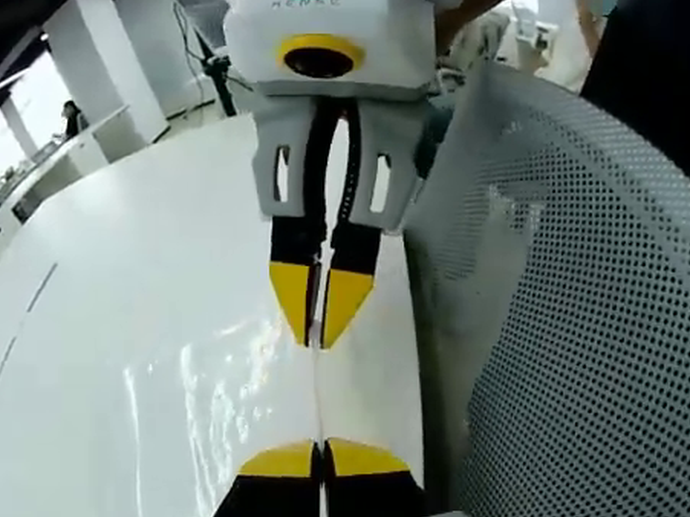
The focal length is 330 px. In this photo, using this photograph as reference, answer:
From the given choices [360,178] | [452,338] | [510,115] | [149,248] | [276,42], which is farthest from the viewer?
[149,248]

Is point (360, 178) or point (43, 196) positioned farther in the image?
point (43, 196)

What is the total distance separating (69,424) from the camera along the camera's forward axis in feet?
0.630

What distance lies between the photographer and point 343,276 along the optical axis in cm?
14.8

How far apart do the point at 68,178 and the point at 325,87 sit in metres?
3.335

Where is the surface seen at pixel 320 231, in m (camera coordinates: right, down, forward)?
(-0.012, -0.013, 0.156)

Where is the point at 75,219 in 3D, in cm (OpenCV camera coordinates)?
(-59.1, -10.7, 53.6)

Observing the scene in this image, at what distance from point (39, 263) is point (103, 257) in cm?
27.7

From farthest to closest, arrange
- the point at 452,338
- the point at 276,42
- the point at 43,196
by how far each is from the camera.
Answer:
the point at 43,196 > the point at 452,338 > the point at 276,42

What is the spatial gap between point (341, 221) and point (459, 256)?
97 millimetres

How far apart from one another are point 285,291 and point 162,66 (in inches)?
208.98

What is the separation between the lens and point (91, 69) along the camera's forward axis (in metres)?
2.602

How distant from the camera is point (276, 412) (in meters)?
0.194

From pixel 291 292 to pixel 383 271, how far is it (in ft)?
0.422

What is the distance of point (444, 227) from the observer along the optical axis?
227 millimetres

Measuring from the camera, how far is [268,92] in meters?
0.126

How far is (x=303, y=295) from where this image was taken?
0.154 m

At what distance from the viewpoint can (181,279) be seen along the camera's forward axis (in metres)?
0.308

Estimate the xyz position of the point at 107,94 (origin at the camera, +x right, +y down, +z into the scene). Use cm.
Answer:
(-290.3, -221.9, 291.1)

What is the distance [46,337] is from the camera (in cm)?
28.3

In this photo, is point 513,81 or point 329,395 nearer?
point 513,81

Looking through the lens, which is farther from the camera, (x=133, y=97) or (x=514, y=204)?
(x=133, y=97)

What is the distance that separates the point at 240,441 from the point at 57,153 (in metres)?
3.850
